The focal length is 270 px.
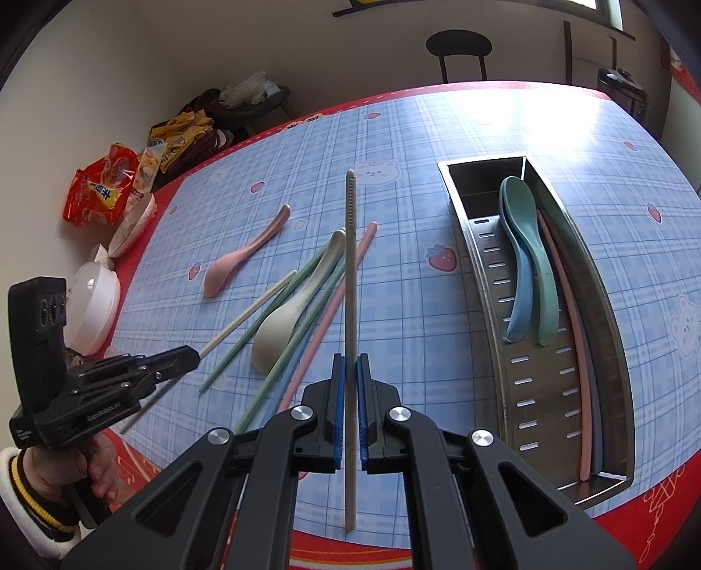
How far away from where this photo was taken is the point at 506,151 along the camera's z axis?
0.831ft

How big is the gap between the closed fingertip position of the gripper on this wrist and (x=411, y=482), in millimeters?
77

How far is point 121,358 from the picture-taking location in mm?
164

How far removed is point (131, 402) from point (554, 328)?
11.53 inches

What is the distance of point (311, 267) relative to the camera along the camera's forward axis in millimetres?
261

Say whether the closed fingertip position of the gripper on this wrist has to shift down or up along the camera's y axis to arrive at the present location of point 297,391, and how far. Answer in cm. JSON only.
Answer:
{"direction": "down", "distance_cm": 4.5}

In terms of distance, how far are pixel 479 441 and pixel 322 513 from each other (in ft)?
0.540

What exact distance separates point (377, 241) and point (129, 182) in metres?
0.749

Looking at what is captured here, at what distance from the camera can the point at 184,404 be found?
0.238 m

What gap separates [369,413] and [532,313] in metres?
0.159

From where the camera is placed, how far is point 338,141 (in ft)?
1.214

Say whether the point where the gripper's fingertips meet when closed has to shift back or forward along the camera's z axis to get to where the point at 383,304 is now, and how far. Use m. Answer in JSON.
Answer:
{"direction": "forward", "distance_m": 0.089}

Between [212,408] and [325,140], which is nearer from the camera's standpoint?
[212,408]

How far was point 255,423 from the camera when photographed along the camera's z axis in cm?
20.2

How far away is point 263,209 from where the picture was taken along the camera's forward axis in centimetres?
34.3

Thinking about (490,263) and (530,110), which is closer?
(490,263)

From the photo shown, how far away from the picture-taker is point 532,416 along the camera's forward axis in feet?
0.449

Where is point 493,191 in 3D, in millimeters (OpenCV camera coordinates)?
(146, -101, 231)

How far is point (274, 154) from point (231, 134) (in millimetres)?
587

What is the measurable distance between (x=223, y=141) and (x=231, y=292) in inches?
29.16

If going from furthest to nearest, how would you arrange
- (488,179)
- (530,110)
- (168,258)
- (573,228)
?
(168,258) → (530,110) → (488,179) → (573,228)

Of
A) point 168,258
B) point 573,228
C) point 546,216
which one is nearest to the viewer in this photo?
point 573,228

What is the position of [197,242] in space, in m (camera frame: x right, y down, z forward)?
(-0.238, -0.077, 0.372)

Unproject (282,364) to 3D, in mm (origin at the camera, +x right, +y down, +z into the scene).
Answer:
(-55, 60, 214)

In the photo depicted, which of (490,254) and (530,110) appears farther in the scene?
(530,110)

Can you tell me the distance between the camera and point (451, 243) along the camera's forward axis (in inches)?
8.77

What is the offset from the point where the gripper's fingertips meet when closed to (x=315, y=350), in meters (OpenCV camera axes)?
(-0.029, 0.012, 0.089)
